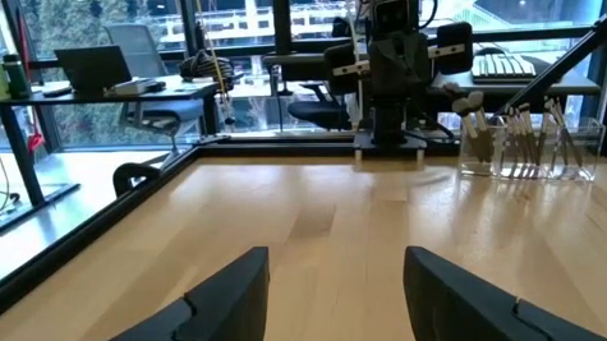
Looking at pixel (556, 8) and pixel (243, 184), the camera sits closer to pixel (243, 184).
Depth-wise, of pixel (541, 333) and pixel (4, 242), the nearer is pixel (541, 333).
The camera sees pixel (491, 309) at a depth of 6.8cm.
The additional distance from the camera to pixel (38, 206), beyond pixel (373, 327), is 253.3cm.
